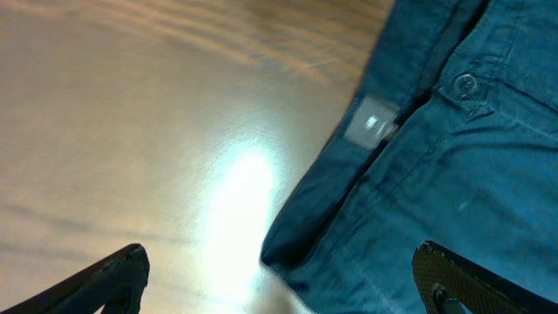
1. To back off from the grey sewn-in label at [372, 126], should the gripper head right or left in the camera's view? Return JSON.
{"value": "left"}
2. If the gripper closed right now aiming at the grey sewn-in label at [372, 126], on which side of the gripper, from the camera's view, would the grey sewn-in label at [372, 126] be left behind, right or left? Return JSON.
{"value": "right"}
